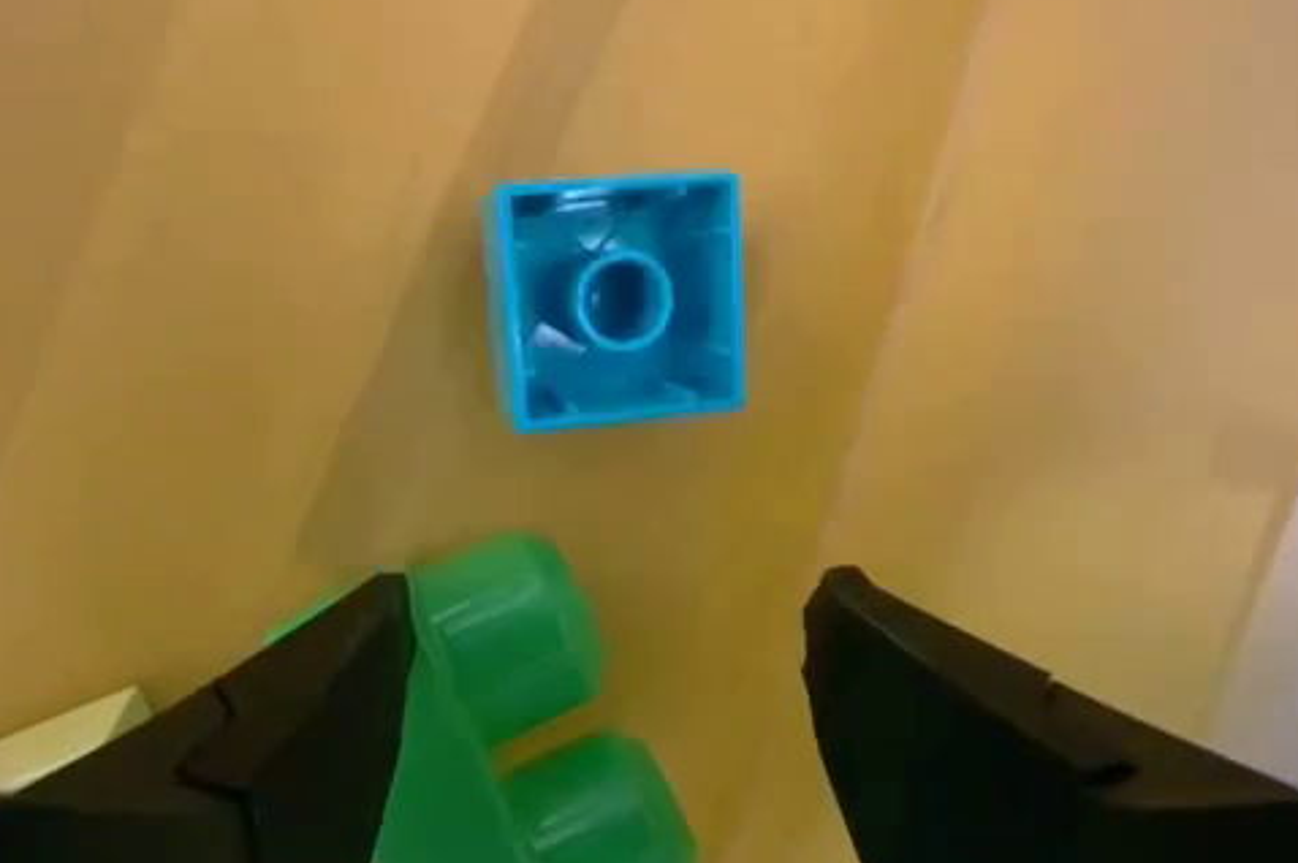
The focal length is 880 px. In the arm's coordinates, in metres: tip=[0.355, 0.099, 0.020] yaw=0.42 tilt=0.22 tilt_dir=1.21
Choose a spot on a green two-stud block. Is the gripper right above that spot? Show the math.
Green two-stud block: at (596, 831)
Where the gripper would land: (558, 541)
Gap right in the picture ≈ 0.002 m
Gap up in the picture ≈ -0.038 m
Picture right, in the arm's axes = (cos(yaw), sin(yaw)) = (cos(0.42), sin(0.42)) = (0.913, 0.408)
Picture up, in the arm's axes = (-sin(yaw), cos(yaw)) = (-0.408, 0.913)
Move = gap right * picture right + gap up * picture up = 0.002 * (0.913, 0.408) + (-0.038) * (-0.408, 0.913) = (0.017, -0.034) m
New position = tip + move = (0.355, 0.099) + (0.017, -0.034) = (0.372, 0.065) m
Distance to move = sqrt(0.017^2 + (-0.034)^2) = 0.038 m
Lined up (within 0.02 m)? 0.038 >= 0.02, so no
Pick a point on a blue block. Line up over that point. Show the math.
Blue block: at (617, 299)
Where the gripper would land: (558, 541)
Gap right in the picture ≈ 0.006 m
Gap up in the picture ≈ 0.037 m
Picture right, in the arm's axes = (cos(yaw), sin(yaw)) = (cos(0.42), sin(0.42)) = (0.913, 0.408)
Picture up, in the arm's axes = (-sin(yaw), cos(yaw)) = (-0.408, 0.913)
Move = gap right * picture right + gap up * picture up = 0.006 * (0.913, 0.408) + 0.037 * (-0.408, 0.913) = (-0.010, 0.036) m
New position = tip + move = (0.355, 0.099) + (-0.010, 0.036) = (0.345, 0.135) m
Distance to move = sqrt((-0.010)^2 + 0.036^2) = 0.037 m
Lined up before moving (within 0.02 m)? 0.037 >= 0.02, so no
